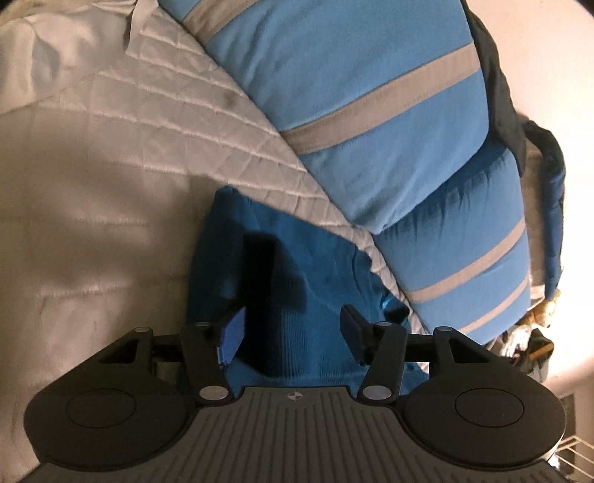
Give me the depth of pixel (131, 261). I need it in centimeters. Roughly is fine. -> About 15 cm
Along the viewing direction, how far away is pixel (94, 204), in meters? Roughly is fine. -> About 0.14 m
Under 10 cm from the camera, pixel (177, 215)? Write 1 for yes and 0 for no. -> 0
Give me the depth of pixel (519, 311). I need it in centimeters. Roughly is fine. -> About 59 cm
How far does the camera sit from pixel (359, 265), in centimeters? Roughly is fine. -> About 34 cm
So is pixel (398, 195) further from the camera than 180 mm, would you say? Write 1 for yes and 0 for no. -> 1
